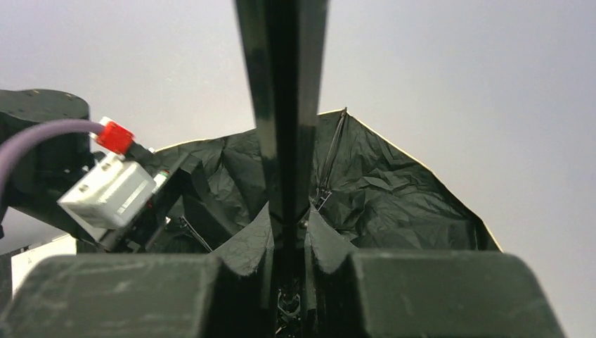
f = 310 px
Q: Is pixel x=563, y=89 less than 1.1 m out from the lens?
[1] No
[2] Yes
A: 2
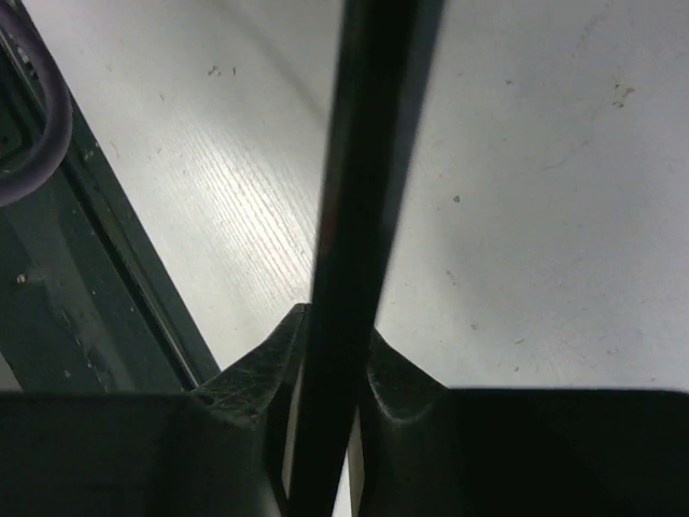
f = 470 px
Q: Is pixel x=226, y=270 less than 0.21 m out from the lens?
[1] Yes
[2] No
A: 2
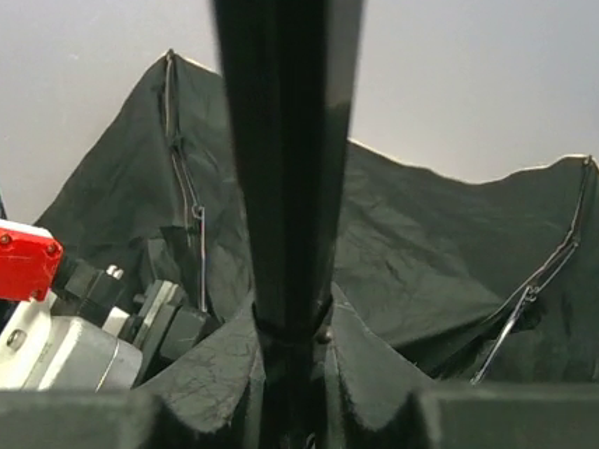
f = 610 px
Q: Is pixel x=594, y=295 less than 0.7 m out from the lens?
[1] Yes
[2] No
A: 1
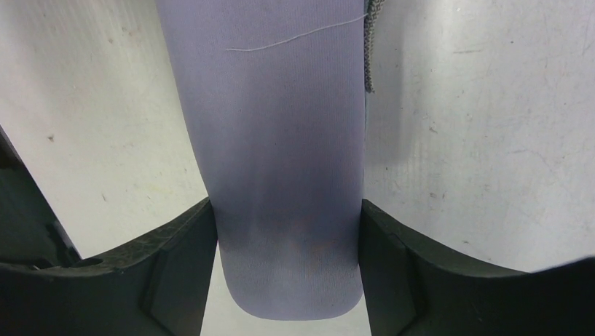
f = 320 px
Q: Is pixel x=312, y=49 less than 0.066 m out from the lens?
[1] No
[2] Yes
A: 1
